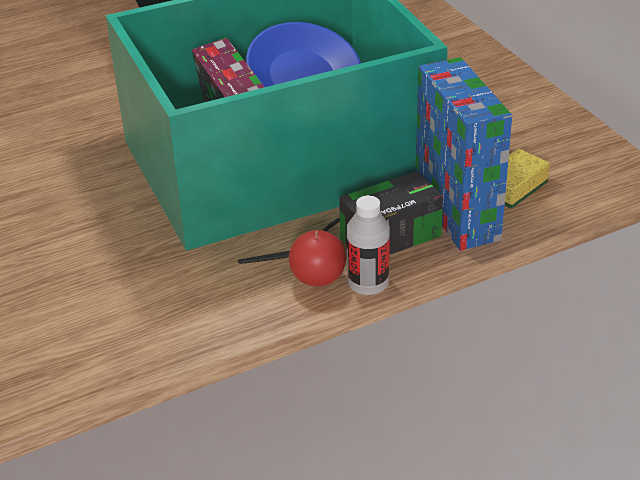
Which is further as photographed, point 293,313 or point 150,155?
point 150,155

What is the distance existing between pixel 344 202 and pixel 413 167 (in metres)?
0.17

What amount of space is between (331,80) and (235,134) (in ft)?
0.48

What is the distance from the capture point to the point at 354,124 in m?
1.64

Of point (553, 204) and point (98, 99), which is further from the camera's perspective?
point (98, 99)

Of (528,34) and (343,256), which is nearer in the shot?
(343,256)

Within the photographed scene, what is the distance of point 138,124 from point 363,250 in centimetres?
41.7

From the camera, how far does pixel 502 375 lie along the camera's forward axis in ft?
7.64

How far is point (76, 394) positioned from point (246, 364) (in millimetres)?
212

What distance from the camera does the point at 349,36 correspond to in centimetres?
190.4

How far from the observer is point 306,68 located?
1764mm

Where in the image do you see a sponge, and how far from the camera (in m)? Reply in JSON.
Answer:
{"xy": [524, 176], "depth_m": 1.700}

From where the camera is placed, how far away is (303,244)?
1545 millimetres

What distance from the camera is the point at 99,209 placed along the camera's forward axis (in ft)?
5.66

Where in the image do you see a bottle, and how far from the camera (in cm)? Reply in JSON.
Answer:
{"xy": [368, 248], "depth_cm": 151.4}

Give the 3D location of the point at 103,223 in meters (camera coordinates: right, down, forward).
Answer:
(-0.310, -0.024, 1.699)

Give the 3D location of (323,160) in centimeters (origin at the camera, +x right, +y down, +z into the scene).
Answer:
(0.5, -11.1, 165.2)

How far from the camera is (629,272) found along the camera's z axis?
255.7 centimetres

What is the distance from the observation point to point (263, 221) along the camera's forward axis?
65.82 inches
